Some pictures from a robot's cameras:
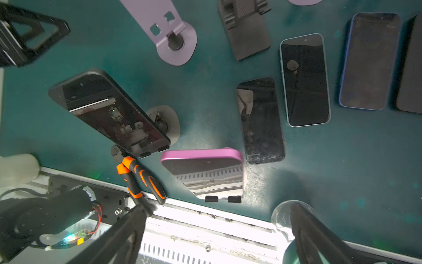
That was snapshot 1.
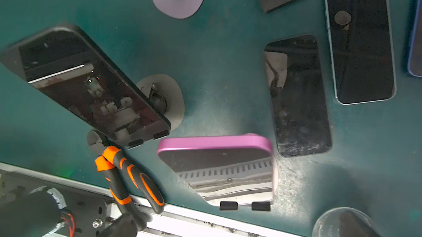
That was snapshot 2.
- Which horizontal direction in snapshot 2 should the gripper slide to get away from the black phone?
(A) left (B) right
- B
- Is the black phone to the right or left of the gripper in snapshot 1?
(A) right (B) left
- B
